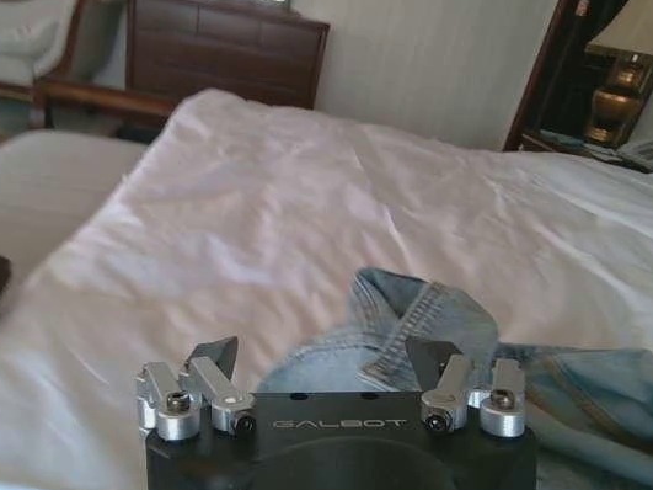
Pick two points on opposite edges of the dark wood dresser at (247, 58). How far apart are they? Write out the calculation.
Physical size: about 113.7 cm
Endpoints: (128, 35), (320, 73)
Size in pixels = sqrt((320 - 128)^2 + (73 - 35)^2) = 196 px
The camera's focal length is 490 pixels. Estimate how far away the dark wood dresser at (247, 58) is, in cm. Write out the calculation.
Depth = focal length * physical size / size in pixels = 490 * 113.7 / 196 = 284.2 cm
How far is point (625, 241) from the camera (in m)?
0.97
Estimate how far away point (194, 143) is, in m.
1.00
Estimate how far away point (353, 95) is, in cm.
350.1
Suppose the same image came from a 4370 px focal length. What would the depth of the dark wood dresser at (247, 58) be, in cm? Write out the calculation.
Depth = focal length * physical size / size in pixels = 4370 * 113.7 / 196 = 2535.0 cm
